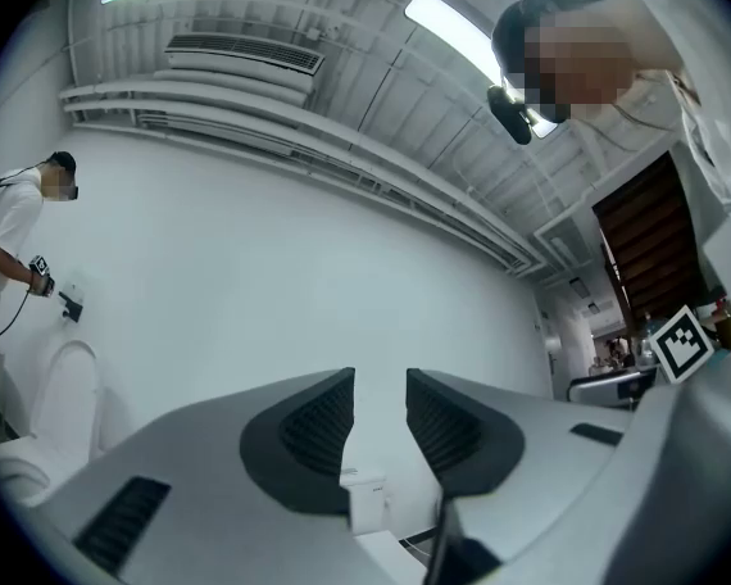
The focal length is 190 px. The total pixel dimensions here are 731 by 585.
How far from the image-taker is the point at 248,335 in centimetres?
88.8

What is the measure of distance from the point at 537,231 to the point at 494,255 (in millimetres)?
578

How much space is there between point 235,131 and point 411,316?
1.952 meters

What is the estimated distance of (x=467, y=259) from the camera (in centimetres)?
192.0

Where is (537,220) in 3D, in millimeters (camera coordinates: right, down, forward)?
(2112, -864, 1759)

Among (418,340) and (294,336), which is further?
(418,340)

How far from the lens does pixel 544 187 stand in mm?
1391

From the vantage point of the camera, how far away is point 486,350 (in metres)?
1.531

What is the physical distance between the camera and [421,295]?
4.732 ft

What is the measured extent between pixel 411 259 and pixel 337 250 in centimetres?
61.7

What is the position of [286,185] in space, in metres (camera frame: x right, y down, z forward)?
(-0.613, -0.803, 1.302)

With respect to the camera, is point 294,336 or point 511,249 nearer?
point 294,336

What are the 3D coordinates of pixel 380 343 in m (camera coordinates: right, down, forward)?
(0.087, 0.310, 1.163)

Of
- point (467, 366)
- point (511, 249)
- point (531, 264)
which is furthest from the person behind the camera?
point (531, 264)

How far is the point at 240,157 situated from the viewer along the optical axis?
121.8cm

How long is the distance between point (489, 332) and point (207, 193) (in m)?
2.560

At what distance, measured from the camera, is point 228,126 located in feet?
3.331

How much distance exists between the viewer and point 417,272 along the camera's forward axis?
4.970 feet

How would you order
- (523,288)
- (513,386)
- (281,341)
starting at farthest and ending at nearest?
(523,288), (513,386), (281,341)

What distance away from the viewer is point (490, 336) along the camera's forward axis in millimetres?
1623

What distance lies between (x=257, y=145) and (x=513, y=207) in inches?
103.36

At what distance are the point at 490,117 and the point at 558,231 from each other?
1515mm

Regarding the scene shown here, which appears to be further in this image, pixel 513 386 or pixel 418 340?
pixel 513 386
